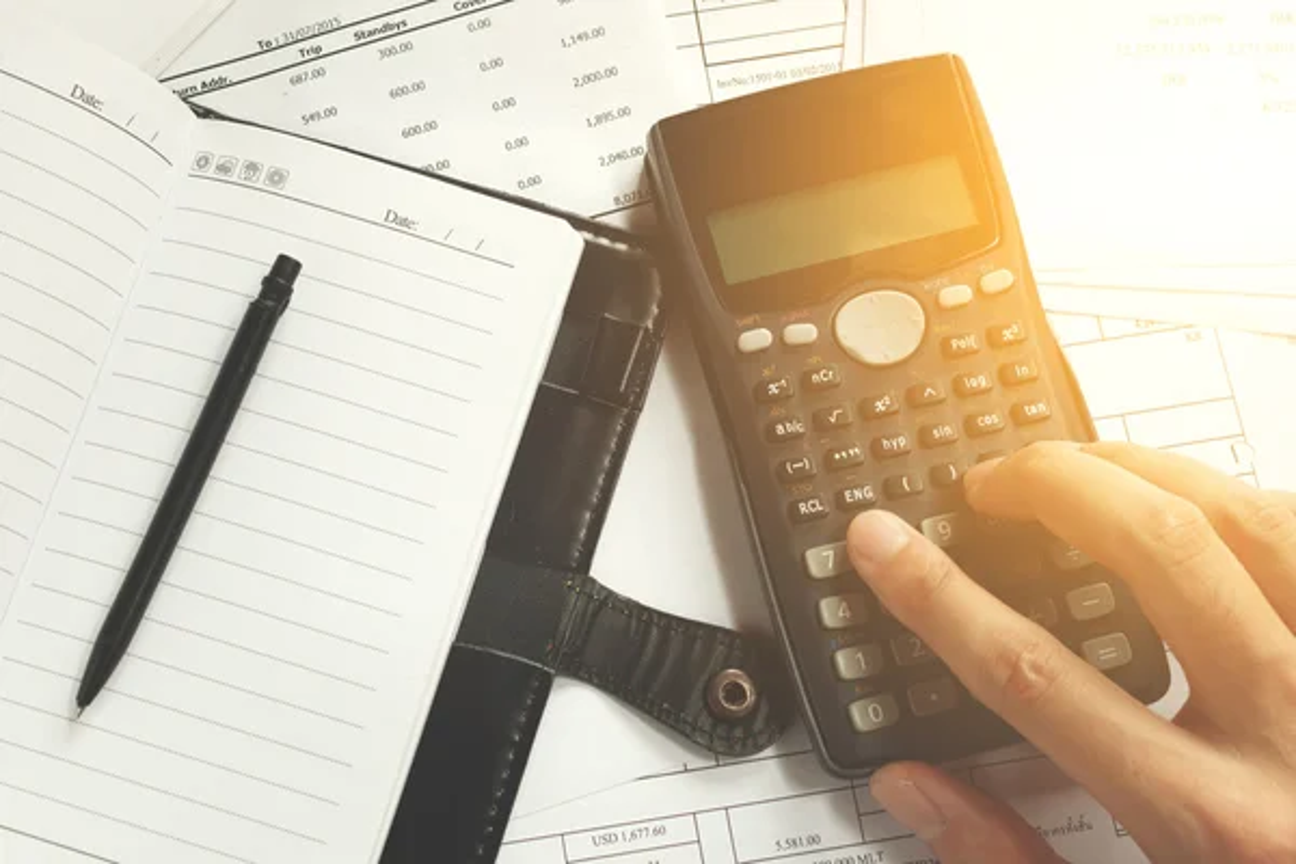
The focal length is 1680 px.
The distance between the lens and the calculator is 39.2 cm.
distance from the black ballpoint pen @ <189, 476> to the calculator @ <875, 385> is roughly 16.0 cm
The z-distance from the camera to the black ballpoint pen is 38.6 cm.
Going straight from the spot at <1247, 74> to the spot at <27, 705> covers 33.5 cm.
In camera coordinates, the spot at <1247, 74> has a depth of 43.1 cm.
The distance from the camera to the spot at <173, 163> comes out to 40.3 cm.
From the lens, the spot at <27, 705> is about 38.0 cm away.
